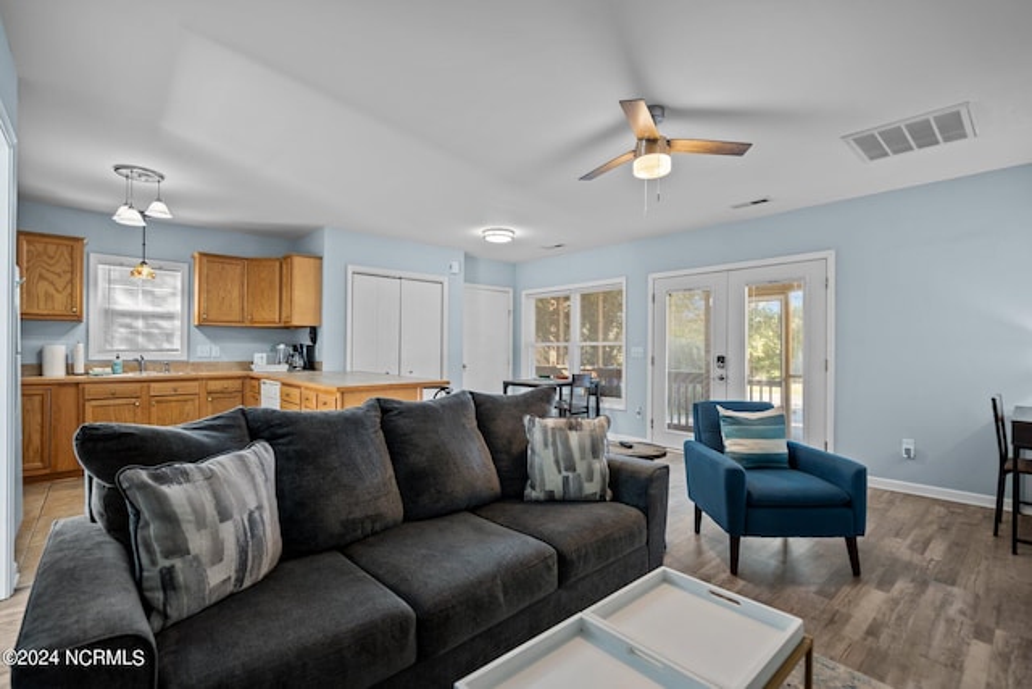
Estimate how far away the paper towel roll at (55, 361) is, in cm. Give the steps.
Endpoints: (54, 344), (54, 378)
Real span ≈ 31.9 cm
Span in pixels = 378 − 344 = 34 px
Focal length ≈ 480 px
Distance from the camera = focal length × real span / span in pixels = 480 × 31.9 / 34 = 450.4 cm
